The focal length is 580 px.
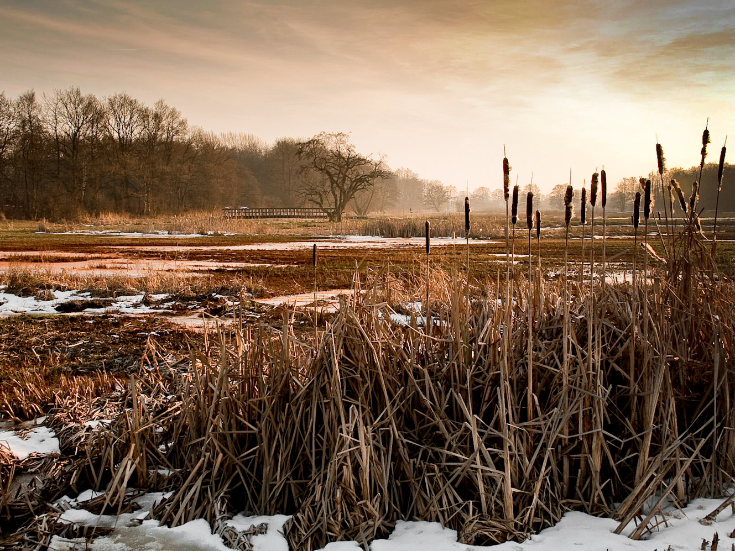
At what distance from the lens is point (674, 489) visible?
9.52ft

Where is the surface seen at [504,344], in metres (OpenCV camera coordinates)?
(0.68, 0.34, 2.90)

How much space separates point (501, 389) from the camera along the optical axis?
283cm

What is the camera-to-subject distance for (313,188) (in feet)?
155

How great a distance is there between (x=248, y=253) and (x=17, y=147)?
40.4 m

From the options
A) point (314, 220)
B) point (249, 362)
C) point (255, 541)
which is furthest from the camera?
point (314, 220)

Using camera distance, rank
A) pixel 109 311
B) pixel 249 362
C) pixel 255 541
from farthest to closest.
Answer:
pixel 109 311 → pixel 249 362 → pixel 255 541

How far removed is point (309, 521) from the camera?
2.74m

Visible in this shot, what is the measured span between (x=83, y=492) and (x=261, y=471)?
99cm

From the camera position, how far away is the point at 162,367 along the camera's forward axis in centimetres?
487

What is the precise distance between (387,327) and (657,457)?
153cm

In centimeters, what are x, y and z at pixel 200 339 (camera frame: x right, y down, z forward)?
(-176, 67, 603)

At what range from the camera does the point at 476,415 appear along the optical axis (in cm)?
309

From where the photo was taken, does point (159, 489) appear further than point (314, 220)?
No

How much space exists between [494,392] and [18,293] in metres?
8.41

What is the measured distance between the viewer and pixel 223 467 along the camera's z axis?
3.08 meters

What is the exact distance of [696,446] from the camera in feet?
9.98

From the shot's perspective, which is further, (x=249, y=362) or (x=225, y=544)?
(x=249, y=362)

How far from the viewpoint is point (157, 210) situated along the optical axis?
53.9 metres

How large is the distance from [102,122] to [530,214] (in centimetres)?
5542

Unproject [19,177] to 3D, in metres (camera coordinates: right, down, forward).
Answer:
(-30.43, -8.61, 49.76)

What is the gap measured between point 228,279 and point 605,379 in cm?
833

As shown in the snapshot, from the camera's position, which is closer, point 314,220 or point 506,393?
point 506,393
